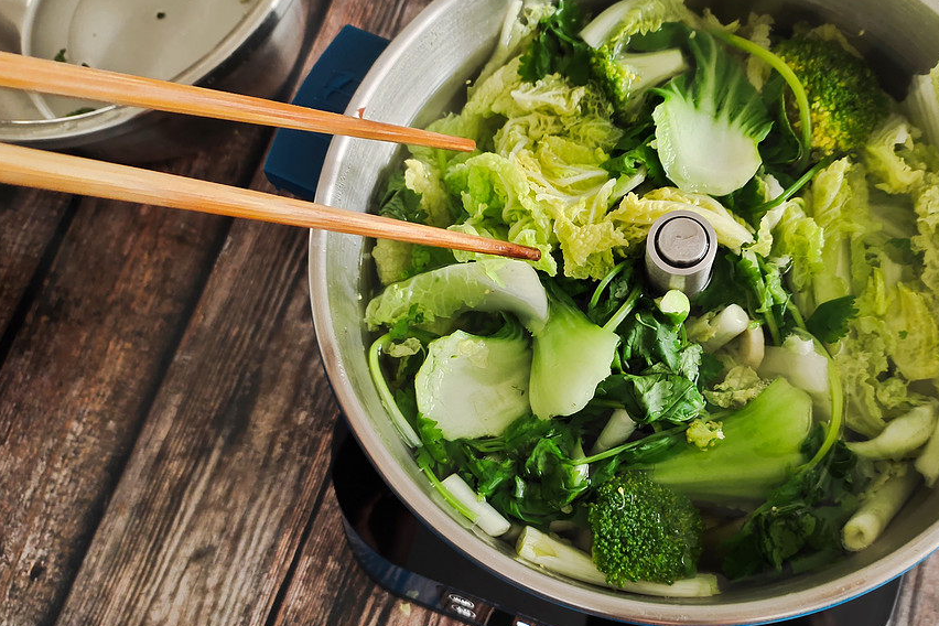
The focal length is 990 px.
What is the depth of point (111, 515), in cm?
50.7
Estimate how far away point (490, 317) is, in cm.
42.3
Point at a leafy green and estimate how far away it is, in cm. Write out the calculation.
Location: (462, 294)
Edges: (369, 303), (540, 287)
Span in pixels = sqrt((540 - 369)**2 + (303 - 287)**2) = 172 px
True span ~ 7.0 cm
Distance = focal length * true span / span in pixels = 990 * 7.0 / 172 = 40.3 cm
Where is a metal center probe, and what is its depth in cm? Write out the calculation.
Location: (681, 252)
Edges: (677, 288), (684, 209)
Span in pixels = sqrt((684 - 677)**2 + (288 - 209)**2) = 79 px
True span ~ 3.1 cm
Distance = focal length * true span / span in pixels = 990 * 3.1 / 79 = 38.8 cm
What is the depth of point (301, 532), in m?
0.499
